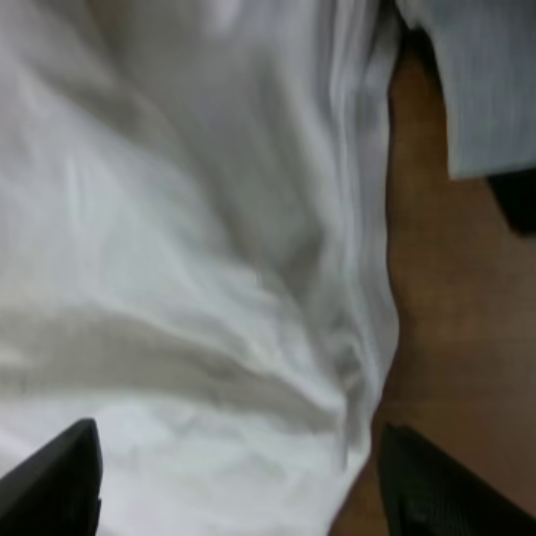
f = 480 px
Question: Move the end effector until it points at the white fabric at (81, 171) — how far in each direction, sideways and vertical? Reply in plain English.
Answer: Centering the claw on the white fabric means moving it 5.9 cm to the left and 3.1 cm up.

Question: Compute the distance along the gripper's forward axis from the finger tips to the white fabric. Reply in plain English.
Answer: Along where the gripper points, the separation between its tips and the white fabric is 9.5 cm.

